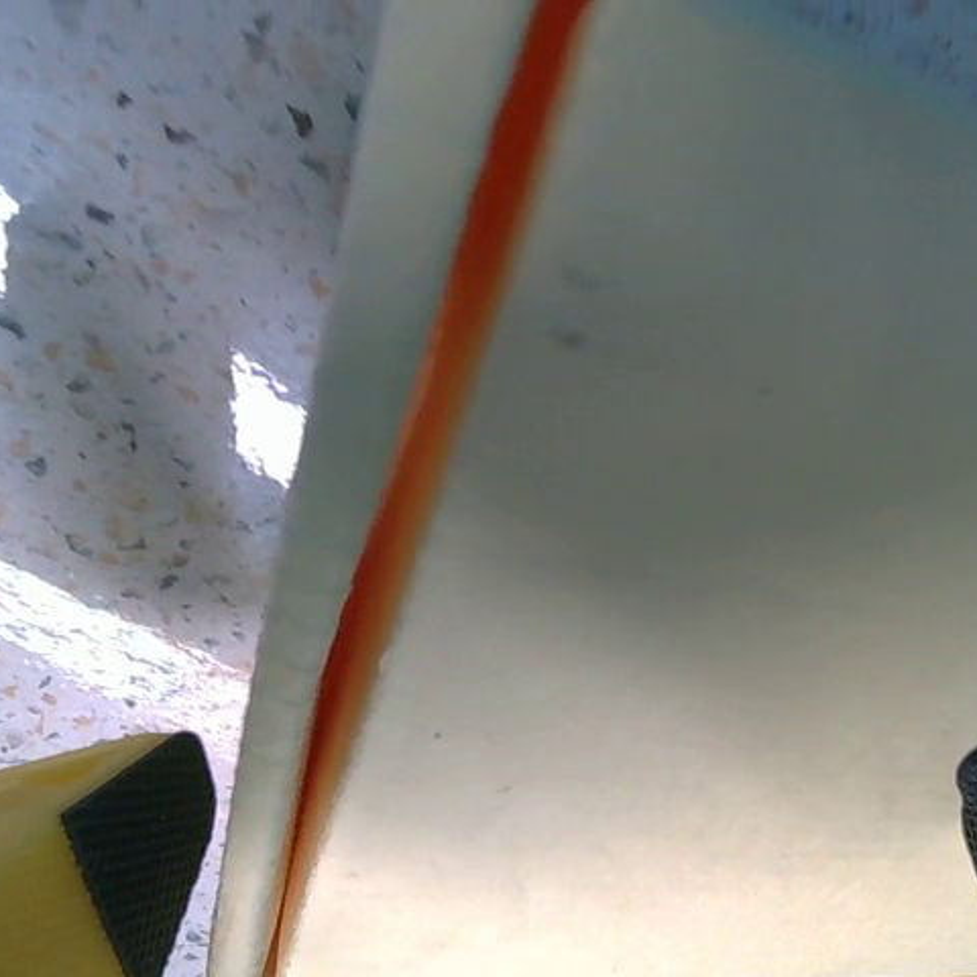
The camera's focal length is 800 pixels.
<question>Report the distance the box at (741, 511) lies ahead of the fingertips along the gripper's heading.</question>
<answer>7 mm</answer>
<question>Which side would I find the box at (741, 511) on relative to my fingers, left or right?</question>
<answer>right</answer>
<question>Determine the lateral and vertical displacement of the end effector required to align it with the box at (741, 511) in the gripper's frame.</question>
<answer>right by 16 mm, then up by 32 mm</answer>
